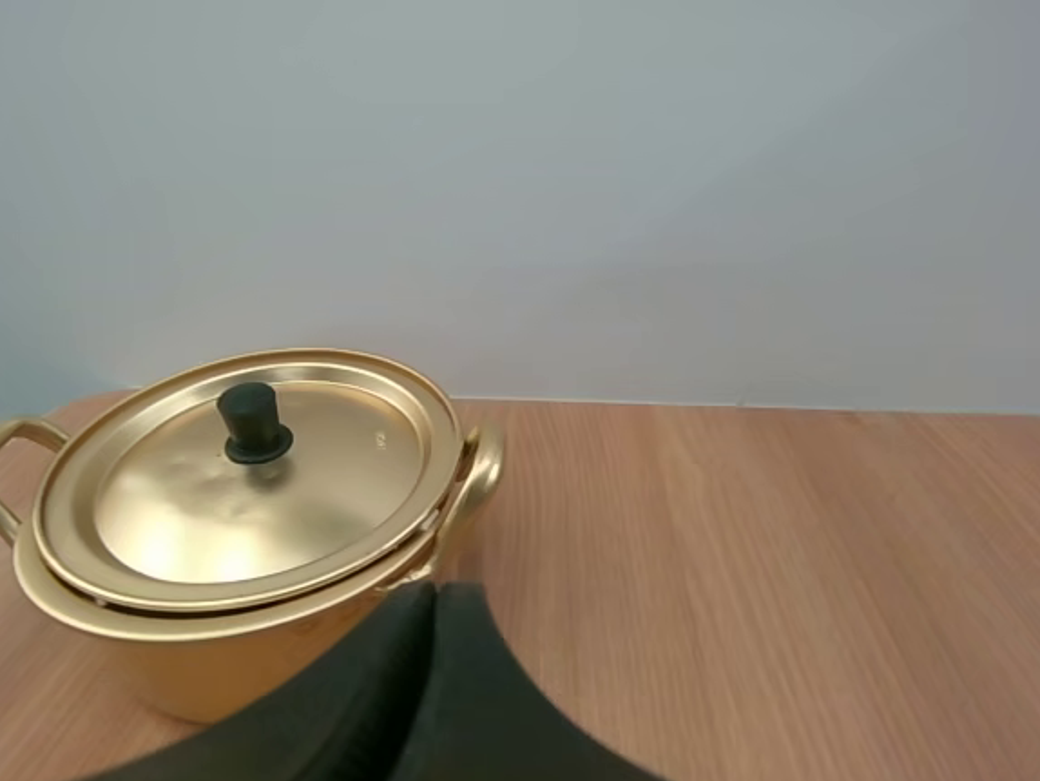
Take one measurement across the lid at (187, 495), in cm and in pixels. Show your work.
Real span ≈ 15.4 cm
Opposite edges: (34, 534), (460, 428)
Span in the image = √((460 − 34)² + (534 − 428)²) = 439 px
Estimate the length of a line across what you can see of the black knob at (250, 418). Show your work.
Real span ≈ 3.2 cm
Opposite edges: (239, 384), (265, 461)
Span in the image = √((265 − 239)² + (461 − 384)²) = 81 px
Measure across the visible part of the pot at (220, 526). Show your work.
Real span ≈ 16.7 cm
Opposite edges: (47, 614), (412, 370)
Span in the image = √((412 − 47)² + (614 − 370)²) = 439 px
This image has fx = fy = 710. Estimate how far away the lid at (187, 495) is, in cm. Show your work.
Distance = focal length × real span ÷ span in the image = 710 × 15.4 ÷ 439 = 24.9 cm
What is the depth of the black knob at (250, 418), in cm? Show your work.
Distance = focal length × real span ÷ span in the image = 710 × 3.2 ÷ 81 = 28.0 cm
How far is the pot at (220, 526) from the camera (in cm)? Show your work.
Distance = focal length × real span ÷ span in the image = 710 × 16.7 ÷ 439 = 27.0 cm
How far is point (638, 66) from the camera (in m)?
0.385
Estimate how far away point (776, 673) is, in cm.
28.8
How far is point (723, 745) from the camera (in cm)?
25.9
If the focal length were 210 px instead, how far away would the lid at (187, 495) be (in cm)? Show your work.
Distance = focal length × real span ÷ span in the image = 210 × 15.4 ÷ 439 = 7.4 cm
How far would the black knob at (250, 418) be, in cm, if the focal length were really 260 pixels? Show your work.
Distance = focal length × real span ÷ span in the image = 260 × 3.2 ÷ 81 = 10.3 cm
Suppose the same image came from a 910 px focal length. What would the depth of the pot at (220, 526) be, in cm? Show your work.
Distance = focal length × real span ÷ span in the image = 910 × 16.7 ÷ 439 = 34.6 cm
